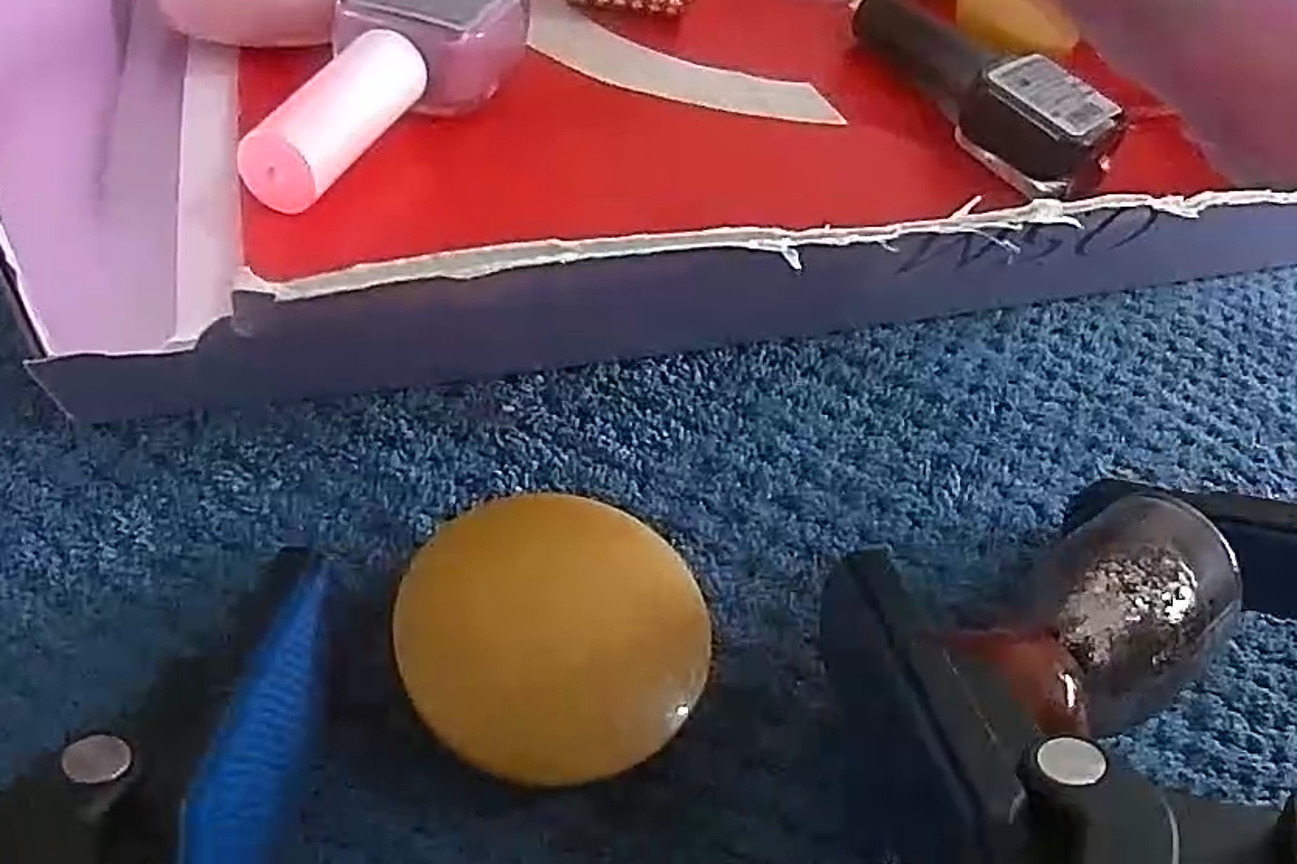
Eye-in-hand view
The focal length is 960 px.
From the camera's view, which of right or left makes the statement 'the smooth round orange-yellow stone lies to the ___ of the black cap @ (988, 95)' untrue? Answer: Right
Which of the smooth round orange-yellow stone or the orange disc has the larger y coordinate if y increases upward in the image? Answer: The orange disc
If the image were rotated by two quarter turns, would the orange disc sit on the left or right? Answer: Left
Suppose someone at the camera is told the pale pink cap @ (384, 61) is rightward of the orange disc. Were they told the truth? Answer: No
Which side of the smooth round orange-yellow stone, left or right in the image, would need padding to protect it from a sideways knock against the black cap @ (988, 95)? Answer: Right
